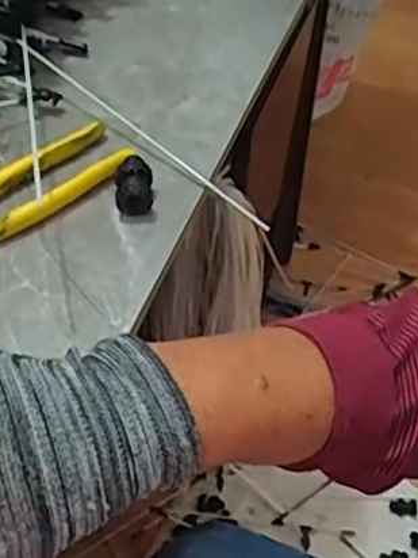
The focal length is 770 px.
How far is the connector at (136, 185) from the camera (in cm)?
48.6
